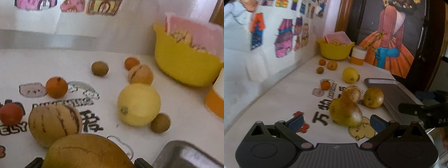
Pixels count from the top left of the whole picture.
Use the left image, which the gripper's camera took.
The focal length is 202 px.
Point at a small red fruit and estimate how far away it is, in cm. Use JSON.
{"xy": [11, 114], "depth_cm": 19.2}
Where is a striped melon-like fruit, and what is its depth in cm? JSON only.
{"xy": [55, 124], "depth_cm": 16.9}
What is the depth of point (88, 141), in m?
0.120
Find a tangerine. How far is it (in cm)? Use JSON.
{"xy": [57, 87], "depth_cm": 24.9}
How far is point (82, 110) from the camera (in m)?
0.257
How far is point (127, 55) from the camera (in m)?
0.464
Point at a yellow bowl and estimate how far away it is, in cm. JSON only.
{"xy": [181, 62], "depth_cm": 38.0}
